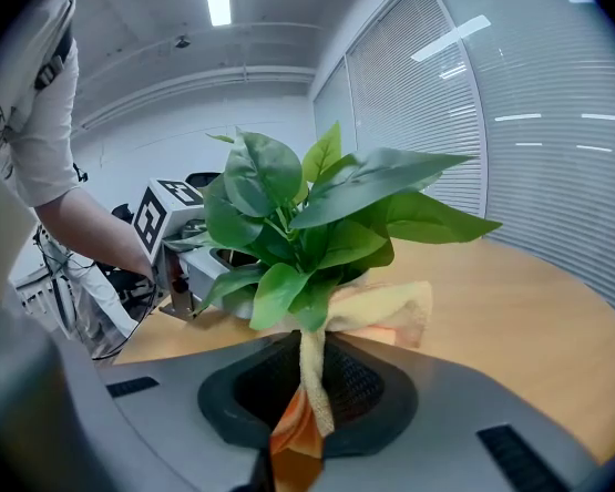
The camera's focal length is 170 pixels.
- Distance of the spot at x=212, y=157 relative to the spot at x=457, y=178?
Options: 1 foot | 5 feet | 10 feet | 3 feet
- 10 feet
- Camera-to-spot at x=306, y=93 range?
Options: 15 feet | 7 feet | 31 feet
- 7 feet
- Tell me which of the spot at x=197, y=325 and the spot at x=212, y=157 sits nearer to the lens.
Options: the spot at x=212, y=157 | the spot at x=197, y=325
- the spot at x=197, y=325
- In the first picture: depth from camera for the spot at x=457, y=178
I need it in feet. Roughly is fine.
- 2 feet.
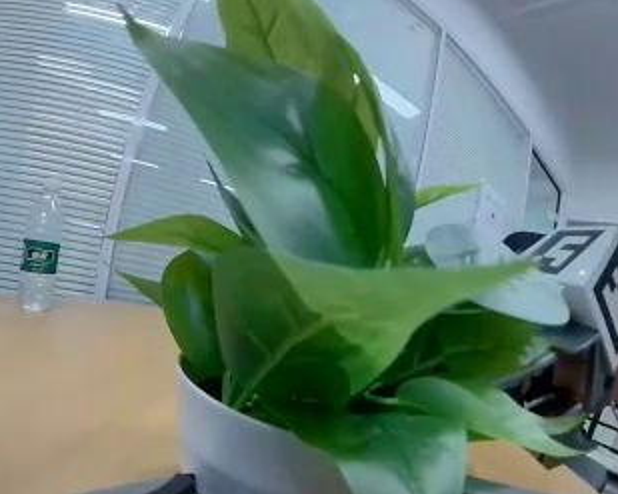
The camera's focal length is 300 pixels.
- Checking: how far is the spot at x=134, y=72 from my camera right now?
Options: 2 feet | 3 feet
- 3 feet
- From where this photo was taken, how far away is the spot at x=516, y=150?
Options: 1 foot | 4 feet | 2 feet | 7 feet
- 7 feet
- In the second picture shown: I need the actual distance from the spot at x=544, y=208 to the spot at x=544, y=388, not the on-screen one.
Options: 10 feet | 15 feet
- 10 feet
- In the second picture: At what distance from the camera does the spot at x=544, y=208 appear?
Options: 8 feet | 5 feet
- 8 feet
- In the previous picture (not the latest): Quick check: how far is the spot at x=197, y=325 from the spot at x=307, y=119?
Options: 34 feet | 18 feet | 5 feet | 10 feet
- 10 feet
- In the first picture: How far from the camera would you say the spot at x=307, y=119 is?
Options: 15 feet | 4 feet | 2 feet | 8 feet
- 8 feet
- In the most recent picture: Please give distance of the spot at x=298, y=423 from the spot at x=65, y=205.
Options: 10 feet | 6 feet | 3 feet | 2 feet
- 3 feet
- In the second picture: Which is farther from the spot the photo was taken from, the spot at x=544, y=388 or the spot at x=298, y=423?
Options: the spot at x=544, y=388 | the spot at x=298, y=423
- the spot at x=544, y=388
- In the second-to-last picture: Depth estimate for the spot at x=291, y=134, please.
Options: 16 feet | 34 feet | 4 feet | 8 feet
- 8 feet
